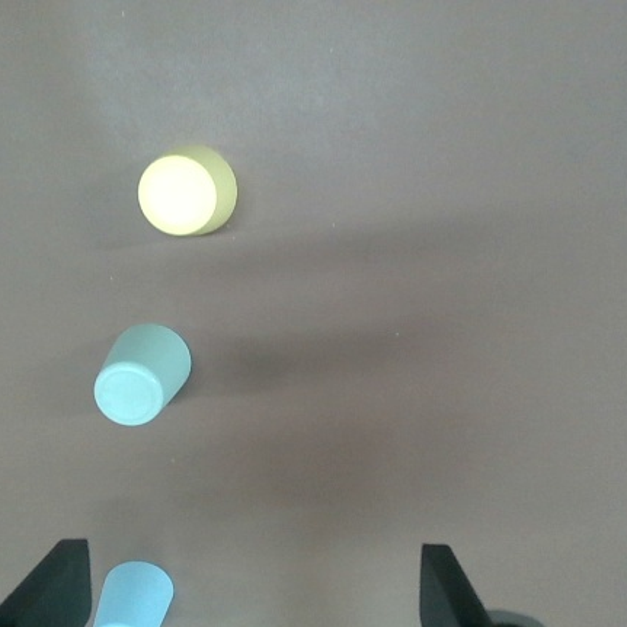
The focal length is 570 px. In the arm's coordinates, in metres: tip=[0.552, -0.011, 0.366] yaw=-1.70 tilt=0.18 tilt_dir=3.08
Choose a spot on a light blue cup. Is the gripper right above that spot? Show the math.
Light blue cup: pixel (146, 367)
Spot straight below the gripper: (276, 298)
Error right in the image ≈ -0.104 m
Error up in the image ≈ -0.039 m
Image right, in the arm's axes = (cos(yaw), sin(yaw)) = (cos(-1.70), sin(-1.70)) = (-0.129, -0.992)
Image up, in the arm's axes = (-sin(yaw), cos(yaw)) = (0.992, -0.129)
Move = error right × image right + error up × image up = -0.104 × (-0.129, -0.992) + (-0.039) × (0.992, -0.129) = (-0.025, 0.108) m
Goal = tip + move = (0.552, -0.011) + (-0.025, 0.108) = (0.527, 0.097) m
Distance to move = √((-0.025)² + 0.108²) = 0.111 m
Lined up (within 0.02 m)? 0.111 ≥ 0.02, so no
